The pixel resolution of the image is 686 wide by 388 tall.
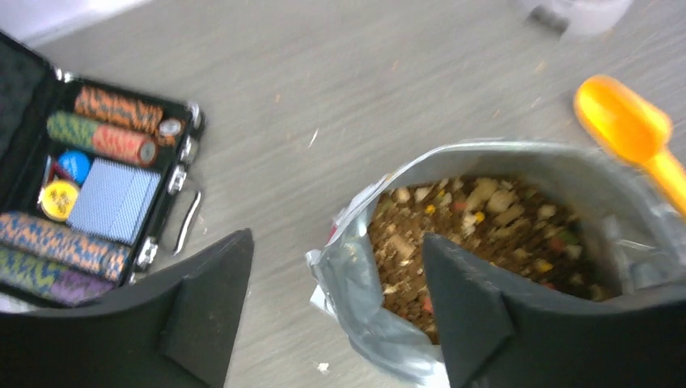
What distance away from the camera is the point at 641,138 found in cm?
41.4

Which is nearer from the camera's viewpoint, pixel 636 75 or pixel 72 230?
pixel 72 230

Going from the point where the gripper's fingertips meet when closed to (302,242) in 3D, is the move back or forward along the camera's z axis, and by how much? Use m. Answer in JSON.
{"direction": "forward", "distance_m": 0.305}

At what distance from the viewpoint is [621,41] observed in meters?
0.493

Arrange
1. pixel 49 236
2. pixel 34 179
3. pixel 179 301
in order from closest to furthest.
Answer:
pixel 179 301 < pixel 49 236 < pixel 34 179

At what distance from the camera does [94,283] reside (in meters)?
0.415

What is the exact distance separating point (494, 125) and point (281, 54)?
32.1cm

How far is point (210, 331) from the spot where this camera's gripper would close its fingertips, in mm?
62

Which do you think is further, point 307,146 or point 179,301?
point 307,146

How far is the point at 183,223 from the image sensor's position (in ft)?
1.508

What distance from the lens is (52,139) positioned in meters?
0.471

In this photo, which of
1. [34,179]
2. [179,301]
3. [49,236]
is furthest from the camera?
[34,179]

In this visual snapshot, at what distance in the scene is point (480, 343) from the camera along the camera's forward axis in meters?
0.094

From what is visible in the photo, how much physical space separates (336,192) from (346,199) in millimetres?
16

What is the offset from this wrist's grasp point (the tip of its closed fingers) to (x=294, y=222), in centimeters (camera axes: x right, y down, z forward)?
(-6.0, 1.8, 31.1)

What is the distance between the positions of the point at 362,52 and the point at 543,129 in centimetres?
27.3

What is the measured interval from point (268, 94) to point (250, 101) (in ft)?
0.090

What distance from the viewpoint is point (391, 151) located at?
0.474 m

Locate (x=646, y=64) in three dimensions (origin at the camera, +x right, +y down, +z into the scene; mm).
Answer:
(424, -182, 483)

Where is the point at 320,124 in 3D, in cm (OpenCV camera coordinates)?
(-3.1, -9.8, 48.8)

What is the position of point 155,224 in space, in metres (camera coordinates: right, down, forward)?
(-0.235, 0.037, 0.436)

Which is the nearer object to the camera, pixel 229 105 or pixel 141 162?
pixel 141 162

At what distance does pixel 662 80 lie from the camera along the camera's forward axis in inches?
18.79

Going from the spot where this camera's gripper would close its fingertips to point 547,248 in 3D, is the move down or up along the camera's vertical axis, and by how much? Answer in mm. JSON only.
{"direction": "down", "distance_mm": 31}

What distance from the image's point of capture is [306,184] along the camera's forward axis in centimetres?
47.1

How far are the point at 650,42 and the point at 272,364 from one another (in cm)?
67.5

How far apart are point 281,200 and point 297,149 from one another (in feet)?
0.238
